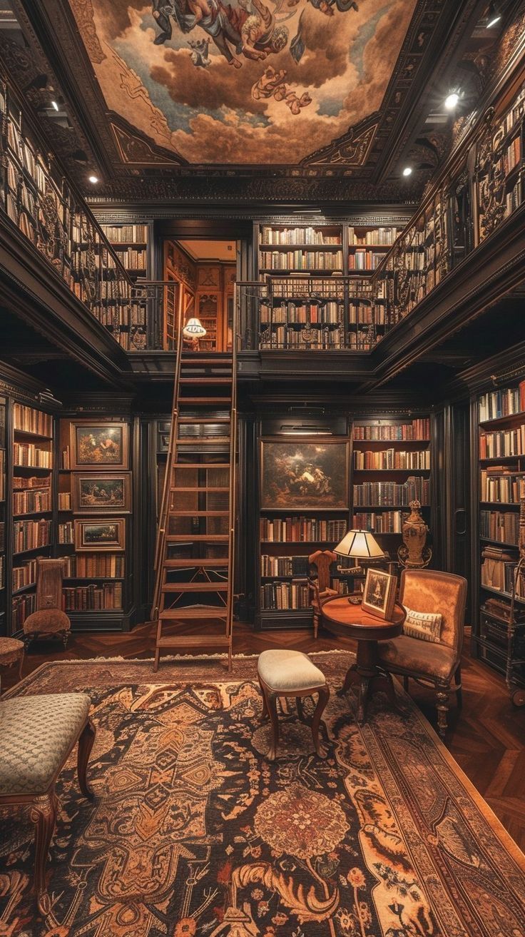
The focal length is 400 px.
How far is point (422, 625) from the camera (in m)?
2.900
